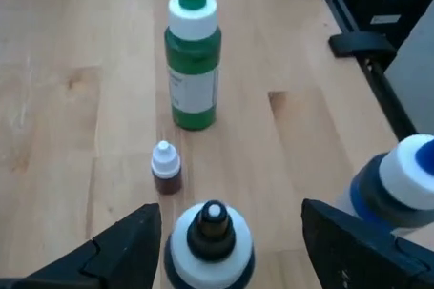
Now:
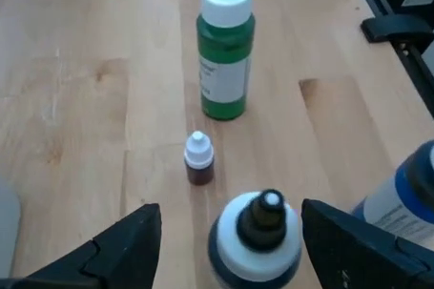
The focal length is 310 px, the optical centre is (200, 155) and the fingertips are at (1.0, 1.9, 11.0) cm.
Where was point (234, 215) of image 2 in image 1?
[185, 227]
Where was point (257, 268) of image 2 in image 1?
[208, 278]
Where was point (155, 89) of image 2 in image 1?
[126, 97]
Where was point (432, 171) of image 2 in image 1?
[381, 183]
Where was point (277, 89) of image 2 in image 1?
[246, 100]
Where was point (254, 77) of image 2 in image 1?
[223, 88]
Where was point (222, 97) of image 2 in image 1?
[191, 108]
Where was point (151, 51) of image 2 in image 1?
[124, 59]
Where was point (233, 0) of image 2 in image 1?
[199, 14]
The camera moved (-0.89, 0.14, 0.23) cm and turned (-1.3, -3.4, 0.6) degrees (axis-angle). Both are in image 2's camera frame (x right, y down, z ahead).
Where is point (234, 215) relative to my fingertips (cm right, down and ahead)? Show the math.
Same point in image 1: (185, 227)
Lens distortion: small
With the camera's turn undone = (185, 227) rotated by (1.3, 3.4, -0.6) degrees = (204, 220)
Shift in x = 204 - 234 = -30 px
Pixels from centre = 204 - 200 = 4 px
Depth = (focal length × move right - pixels from centre × move ahead) / shift = (310 × (-0.89) - 4 × 0.23) / (-30) = (-275.9 - 0.92) / (-30) = -276.82 / (-30) = 9.2 cm
Right of the camera = (x - centre x) × depth / focal length = (234 - 200) × 9.2 / 310 = 1.0 cm
Down from the camera = (y - centre y) × depth / focal length = (215 - 155) × 9.2 / 310 = 1.8 cm
From the fingertips = (right, down, depth) - fingertips = (1.0, 1.8, 9.2) - (1.0, 1.9, 11.0) = (0.0, -0.1, -1.8) cm
Would the fingertips close on that exact spot? yes
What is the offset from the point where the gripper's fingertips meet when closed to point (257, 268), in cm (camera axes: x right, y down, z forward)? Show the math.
Same point in image 1: (208, 278)
Lens distortion: small
With the camera's turn undone = (208, 278) rotated by (1.3, 3.4, -0.6) degrees = (228, 270)
Shift in x = 228 - 257 = -29 px
Pixels from centre = 228 - 200 = 28 px
Depth = (focal length × move right - pixels from centre × move ahead) / shift = (310 × (-0.89) - 28 × 0.23) / (-29) = (-275.9 - 6.44) / (-29) = -282.34 / (-29) = 9.7 cm
Right of the camera = (x - centre x) × depth / focal length = (257 - 200) × 9.7 / 310 = 1.8 cm
Down from the camera = (y - centre y) × depth / focal length = (268 - 155) × 9.7 / 310 = 3.5 cm
From the fingertips = (right, down, depth) - fingertips = (1.8, 3.5, 9.7) - (1.0, 1.9, 11.0) = (0.8, 1.6, -1.3) cm
Would the fingertips close on that exact spot? maybe
